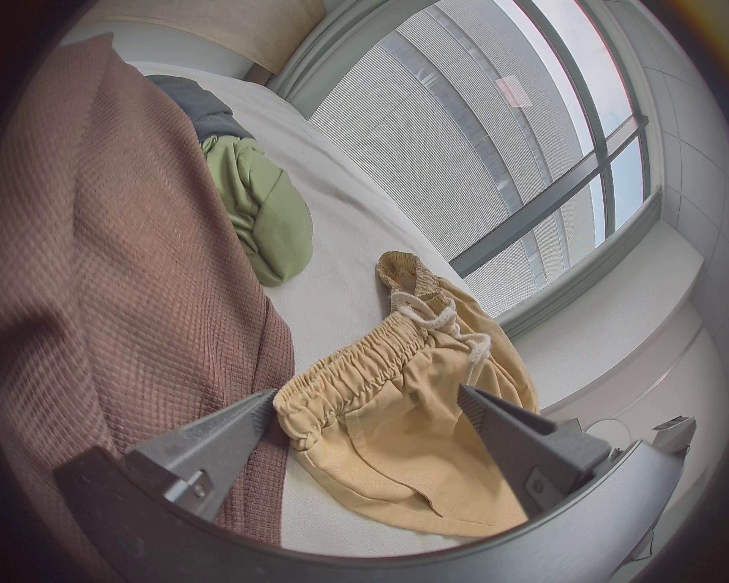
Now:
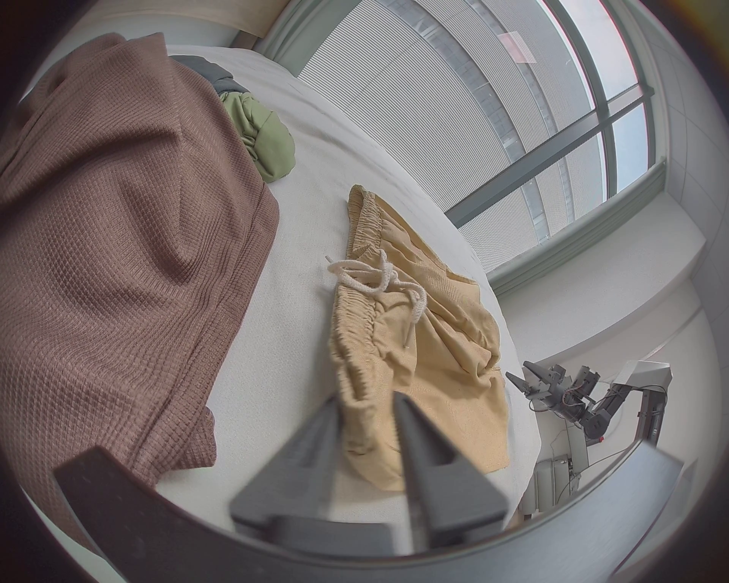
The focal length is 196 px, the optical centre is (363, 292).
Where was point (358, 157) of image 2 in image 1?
[375, 219]
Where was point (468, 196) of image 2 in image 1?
[471, 247]
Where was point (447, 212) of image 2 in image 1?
[451, 263]
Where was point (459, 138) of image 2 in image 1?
[464, 190]
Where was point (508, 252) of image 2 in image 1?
[509, 301]
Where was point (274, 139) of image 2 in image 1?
[284, 220]
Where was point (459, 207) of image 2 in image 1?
[462, 258]
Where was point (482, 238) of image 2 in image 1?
[484, 288]
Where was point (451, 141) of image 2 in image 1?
[456, 193]
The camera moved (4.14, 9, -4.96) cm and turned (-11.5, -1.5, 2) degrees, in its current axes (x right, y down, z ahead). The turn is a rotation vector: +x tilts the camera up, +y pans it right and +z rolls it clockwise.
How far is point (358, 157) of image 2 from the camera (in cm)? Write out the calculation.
In image 1: (375, 219)
Lens distortion: too large to triangulate
Estimated depth: about 42.9 cm
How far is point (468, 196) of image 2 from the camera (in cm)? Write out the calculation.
In image 1: (471, 247)
Lens distortion: too large to triangulate
Estimated depth: about 125.5 cm
